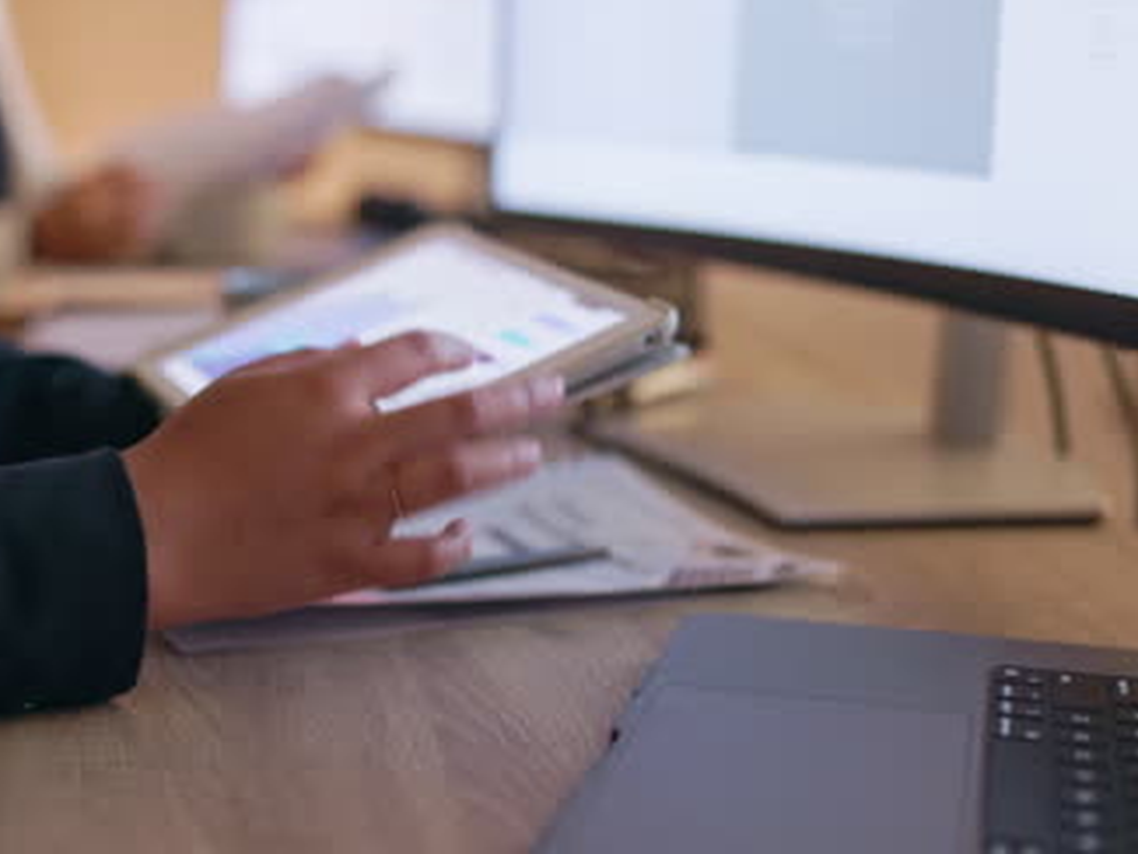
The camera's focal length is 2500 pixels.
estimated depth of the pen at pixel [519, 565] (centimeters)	97.9
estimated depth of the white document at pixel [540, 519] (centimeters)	104.3
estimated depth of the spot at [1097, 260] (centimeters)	94.2
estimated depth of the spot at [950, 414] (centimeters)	118.7
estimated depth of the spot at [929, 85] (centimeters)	101.5
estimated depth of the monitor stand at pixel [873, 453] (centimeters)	116.9
